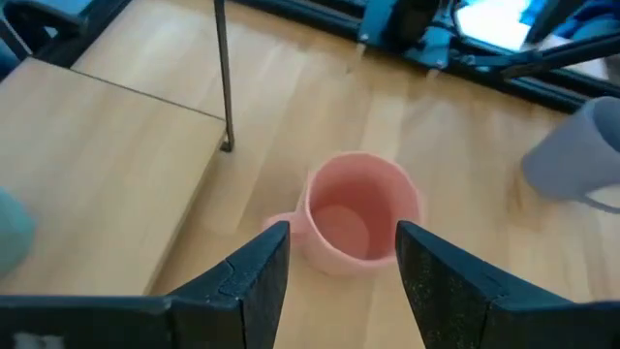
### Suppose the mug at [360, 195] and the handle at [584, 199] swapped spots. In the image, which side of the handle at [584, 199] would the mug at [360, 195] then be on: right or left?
Right

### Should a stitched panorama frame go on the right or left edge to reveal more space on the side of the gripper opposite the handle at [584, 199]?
Left

